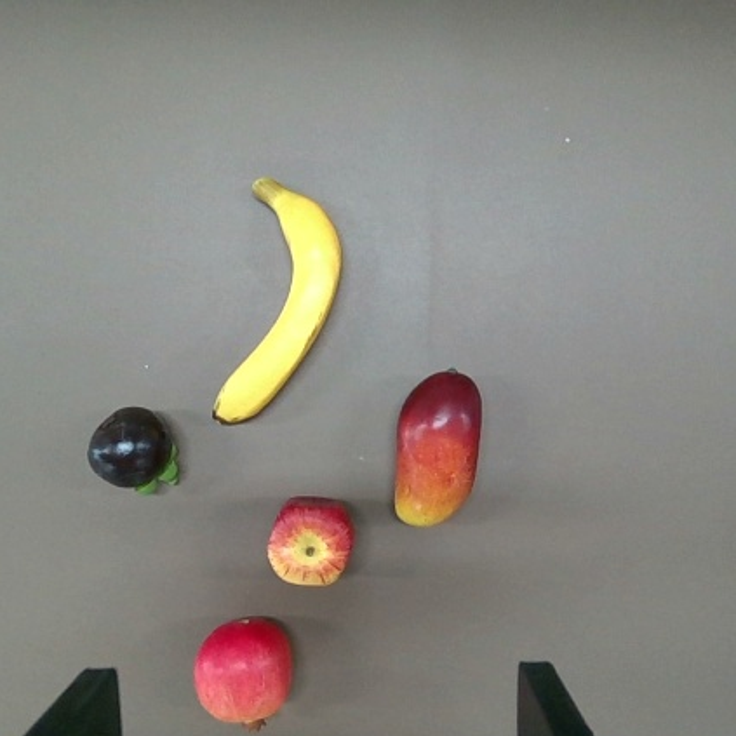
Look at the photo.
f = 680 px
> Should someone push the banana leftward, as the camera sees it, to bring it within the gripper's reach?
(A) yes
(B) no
B
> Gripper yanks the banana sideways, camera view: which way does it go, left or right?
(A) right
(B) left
A
